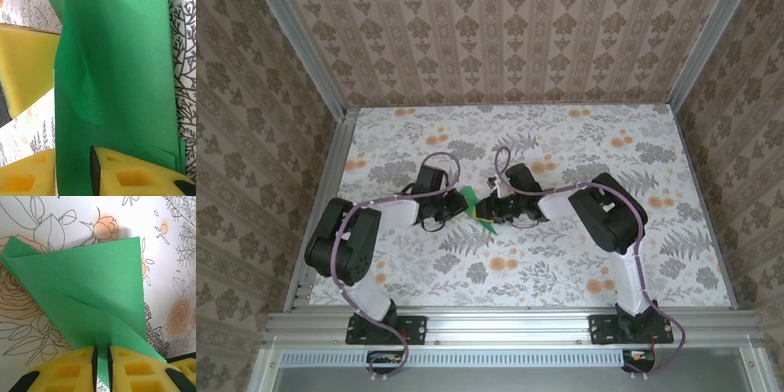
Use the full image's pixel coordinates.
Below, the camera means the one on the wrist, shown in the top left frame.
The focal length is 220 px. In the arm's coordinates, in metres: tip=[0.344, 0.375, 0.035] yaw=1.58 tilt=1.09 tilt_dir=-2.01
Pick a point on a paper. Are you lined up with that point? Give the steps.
Paper: pixel (122, 42)
Where the gripper would land if lowered vertically: (76, 157)
Gap right in the image ≈ 0.015 m
Gap up in the image ≈ 0.048 m
Image right, in the arm's axes = (cos(yaw), sin(yaw)) = (cos(1.58), sin(1.58)) = (-0.009, 1.000)
Image up, in the arm's axes = (-sin(yaw), cos(yaw)) = (-1.000, -0.009)
Move = gap right * image right + gap up * image up = 0.015 * (-0.009, 1.000) + 0.048 * (-1.000, -0.009) = (-0.048, 0.015) m
Goal = tip + move = (0.344, 0.375) + (-0.048, 0.015) = (0.296, 0.390) m
Distance to move = sqrt((-0.048)^2 + 0.015^2) = 0.050 m
Lined up (within 0.02 m)? 0.050 >= 0.02, so no
